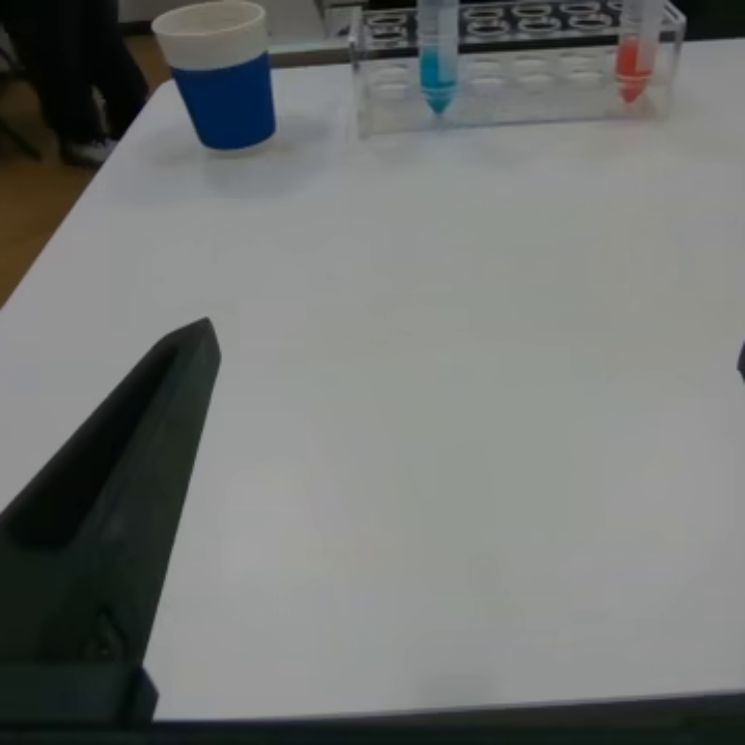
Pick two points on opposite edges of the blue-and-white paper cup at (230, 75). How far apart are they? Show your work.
Real size ≈ 6.6 cm
Edges: (176, 81), (270, 71)
Apparent size = √((270 - 176)² + (81 - 71)²) = 95 px
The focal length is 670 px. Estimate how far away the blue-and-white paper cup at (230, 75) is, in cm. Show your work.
Distance = focal length · real size / apparent size = 670 · 6.6 / 95 = 46.5 cm
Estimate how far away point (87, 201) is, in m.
0.464
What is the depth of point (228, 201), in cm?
45.4
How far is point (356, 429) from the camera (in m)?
0.299
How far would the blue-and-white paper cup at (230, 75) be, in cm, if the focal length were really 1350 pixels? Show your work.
Distance = focal length · real size / apparent size = 1350 · 6.6 / 95 = 93.8 cm
